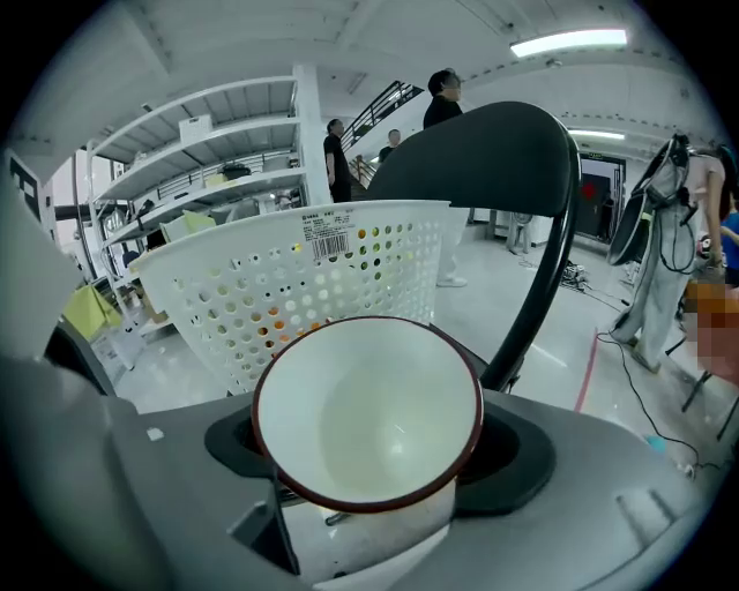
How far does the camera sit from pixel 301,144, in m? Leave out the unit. 1.095
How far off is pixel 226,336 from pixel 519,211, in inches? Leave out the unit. 11.7
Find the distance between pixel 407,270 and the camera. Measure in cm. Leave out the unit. 20.8
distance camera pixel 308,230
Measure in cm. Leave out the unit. 12.7
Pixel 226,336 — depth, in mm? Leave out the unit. 123
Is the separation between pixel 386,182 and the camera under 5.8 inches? no
